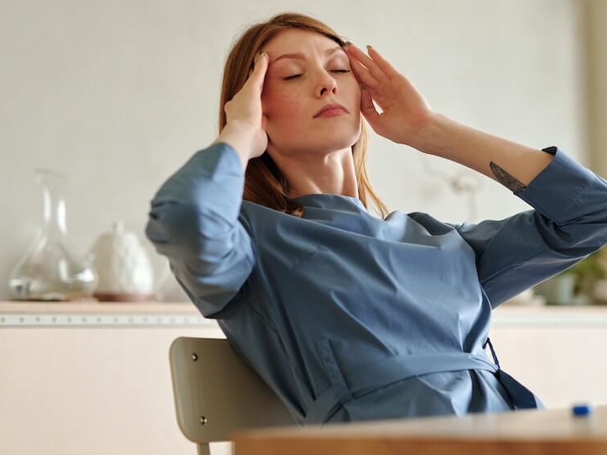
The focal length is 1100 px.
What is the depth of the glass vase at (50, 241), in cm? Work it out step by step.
Endpoints: (51, 171), (51, 300)
True span ≈ 33.3 cm
Span in the image = 300 - 171 = 129 px
Depth = focal length * true span / span in the image = 1100 * 33.3 / 129 = 284.0 cm
